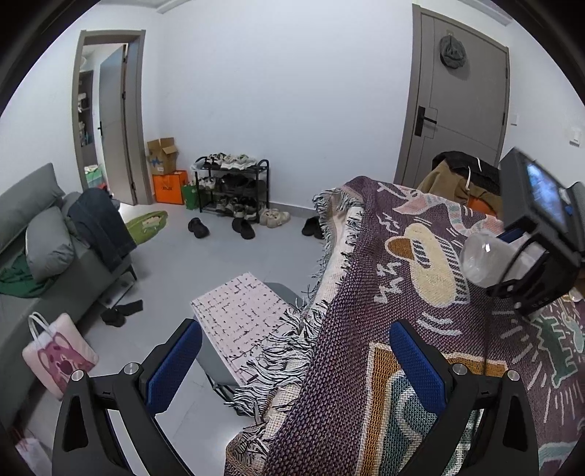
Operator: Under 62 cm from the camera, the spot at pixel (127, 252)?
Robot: nope
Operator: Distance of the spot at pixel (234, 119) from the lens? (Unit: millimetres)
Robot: About 1604 mm.
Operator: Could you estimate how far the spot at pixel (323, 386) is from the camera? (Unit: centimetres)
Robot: Depth: 12.1 cm.
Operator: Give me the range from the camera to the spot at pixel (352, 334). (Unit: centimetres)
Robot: Its depth is about 16.7 cm.
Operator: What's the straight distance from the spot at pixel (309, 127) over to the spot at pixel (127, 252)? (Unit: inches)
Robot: Estimated: 58.8 in.
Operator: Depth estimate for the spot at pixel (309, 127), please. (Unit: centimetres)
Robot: The camera is 151.2 cm from the spot at pixel (309, 127).
